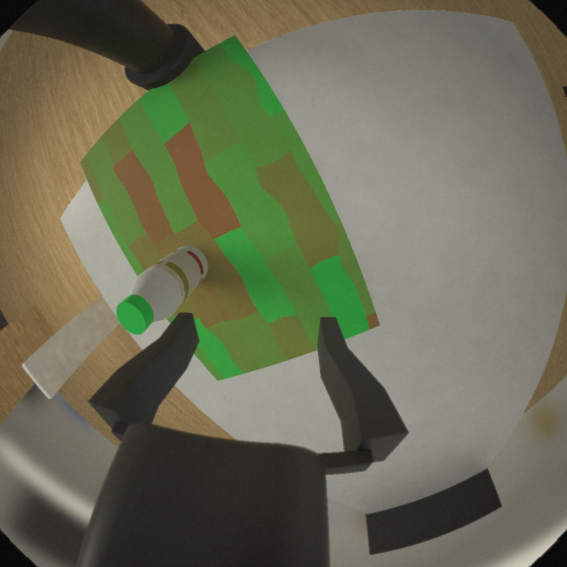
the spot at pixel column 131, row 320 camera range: 153mm
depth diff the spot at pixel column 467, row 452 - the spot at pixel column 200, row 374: 173mm
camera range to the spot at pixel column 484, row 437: 475mm
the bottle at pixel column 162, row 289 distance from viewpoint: 175mm
